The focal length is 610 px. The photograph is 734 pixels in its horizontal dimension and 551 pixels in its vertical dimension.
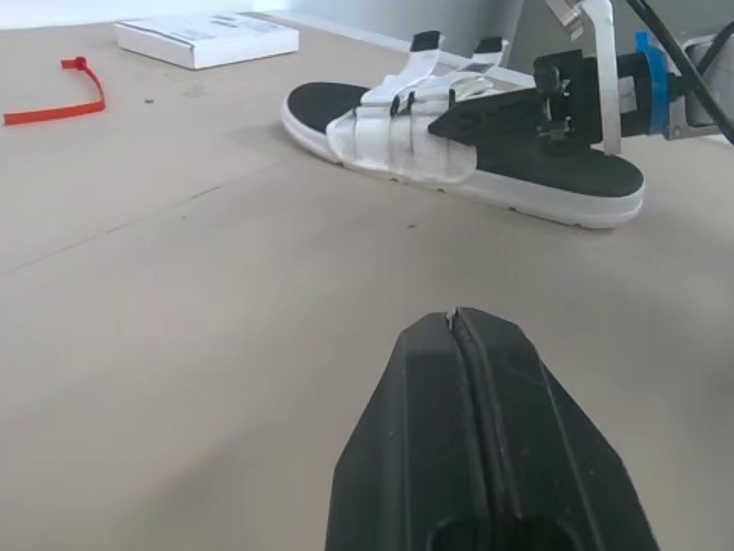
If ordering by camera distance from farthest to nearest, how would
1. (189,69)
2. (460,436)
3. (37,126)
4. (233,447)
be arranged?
(189,69) → (37,126) → (233,447) → (460,436)

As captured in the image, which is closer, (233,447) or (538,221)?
(233,447)

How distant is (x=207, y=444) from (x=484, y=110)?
276mm

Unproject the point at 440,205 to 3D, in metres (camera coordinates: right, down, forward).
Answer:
(0.051, -0.048, 0.418)

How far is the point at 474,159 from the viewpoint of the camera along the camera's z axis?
1.348 feet

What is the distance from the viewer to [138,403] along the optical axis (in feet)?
0.745

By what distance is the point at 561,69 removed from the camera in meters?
0.361

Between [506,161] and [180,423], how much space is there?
291mm

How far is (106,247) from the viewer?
0.324m

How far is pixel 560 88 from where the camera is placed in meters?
0.363

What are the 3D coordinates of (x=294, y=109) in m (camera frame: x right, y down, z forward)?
(-0.053, -0.125, 0.467)

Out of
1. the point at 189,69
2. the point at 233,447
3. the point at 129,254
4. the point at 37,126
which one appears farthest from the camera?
the point at 189,69

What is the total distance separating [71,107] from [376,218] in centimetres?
26.3

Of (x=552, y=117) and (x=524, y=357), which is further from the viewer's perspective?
(x=552, y=117)

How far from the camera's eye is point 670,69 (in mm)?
355

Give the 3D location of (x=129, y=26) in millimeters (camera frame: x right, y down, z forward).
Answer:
(-237, -249, 631)

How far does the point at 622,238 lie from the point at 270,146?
27.3cm

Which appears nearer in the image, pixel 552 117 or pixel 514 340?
pixel 514 340

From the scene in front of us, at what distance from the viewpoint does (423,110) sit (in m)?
0.413

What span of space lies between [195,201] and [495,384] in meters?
0.341

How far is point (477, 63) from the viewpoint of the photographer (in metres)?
0.486

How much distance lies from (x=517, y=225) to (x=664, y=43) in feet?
0.449

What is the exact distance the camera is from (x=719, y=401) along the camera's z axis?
0.878ft
